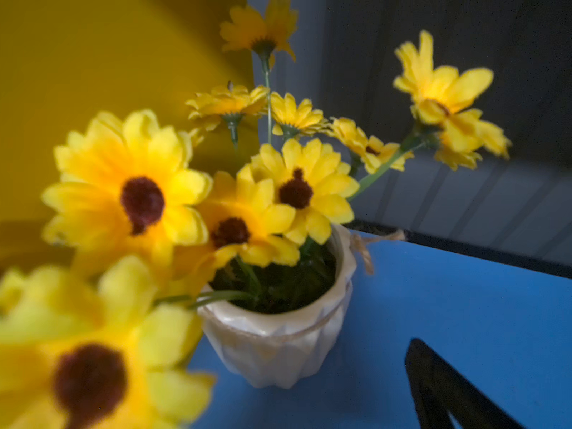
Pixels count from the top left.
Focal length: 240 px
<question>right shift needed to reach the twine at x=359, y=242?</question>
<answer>yes</answer>
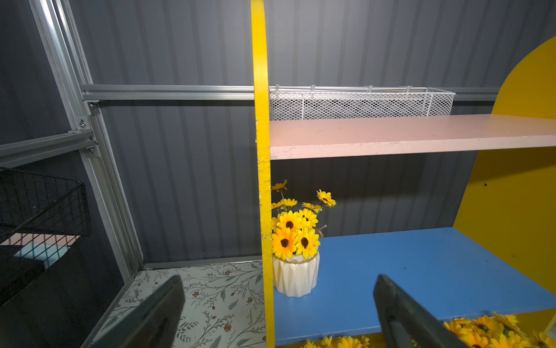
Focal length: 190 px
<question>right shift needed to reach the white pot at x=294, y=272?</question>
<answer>yes</answer>
